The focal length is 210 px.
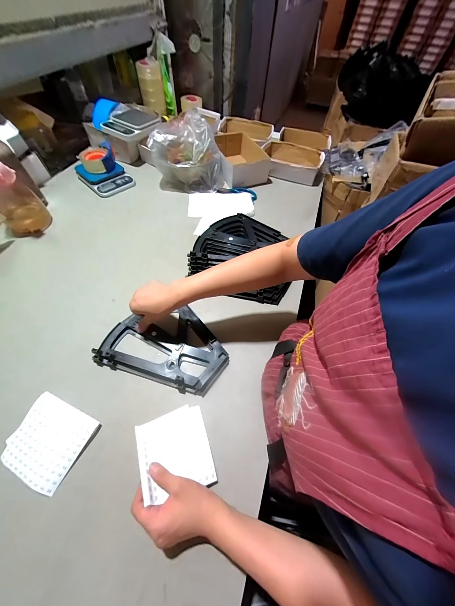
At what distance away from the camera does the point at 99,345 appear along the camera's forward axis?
0.483 m

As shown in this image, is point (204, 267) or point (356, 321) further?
point (204, 267)

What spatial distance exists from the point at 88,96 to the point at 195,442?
166.6 cm

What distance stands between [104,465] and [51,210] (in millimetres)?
799

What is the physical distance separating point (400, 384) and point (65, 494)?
0.513 m

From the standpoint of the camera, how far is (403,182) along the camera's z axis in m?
0.528

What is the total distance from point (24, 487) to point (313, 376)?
0.502 metres

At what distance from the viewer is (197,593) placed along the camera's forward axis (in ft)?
1.037

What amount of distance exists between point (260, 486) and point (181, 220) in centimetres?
74.1

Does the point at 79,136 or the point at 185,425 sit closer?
the point at 185,425

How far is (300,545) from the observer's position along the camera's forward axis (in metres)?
0.289

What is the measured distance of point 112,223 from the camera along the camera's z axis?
27.83 inches

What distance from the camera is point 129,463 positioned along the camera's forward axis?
390mm

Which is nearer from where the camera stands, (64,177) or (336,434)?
(336,434)

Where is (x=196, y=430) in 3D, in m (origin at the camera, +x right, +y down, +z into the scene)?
(-0.058, 0.243, 0.407)

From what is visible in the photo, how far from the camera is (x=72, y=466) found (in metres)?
0.371

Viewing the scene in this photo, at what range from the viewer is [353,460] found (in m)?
0.176

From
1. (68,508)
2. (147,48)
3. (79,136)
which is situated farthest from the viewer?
(147,48)

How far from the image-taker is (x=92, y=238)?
2.226 feet

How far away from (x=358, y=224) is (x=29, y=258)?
846mm

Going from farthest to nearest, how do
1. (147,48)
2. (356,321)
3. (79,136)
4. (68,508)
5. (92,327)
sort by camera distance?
(147,48)
(79,136)
(92,327)
(68,508)
(356,321)

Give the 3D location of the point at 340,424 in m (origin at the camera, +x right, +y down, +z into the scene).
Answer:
(0.105, 0.114, 0.200)

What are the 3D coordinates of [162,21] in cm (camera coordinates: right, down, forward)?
(-37.7, -162.6, 123.6)
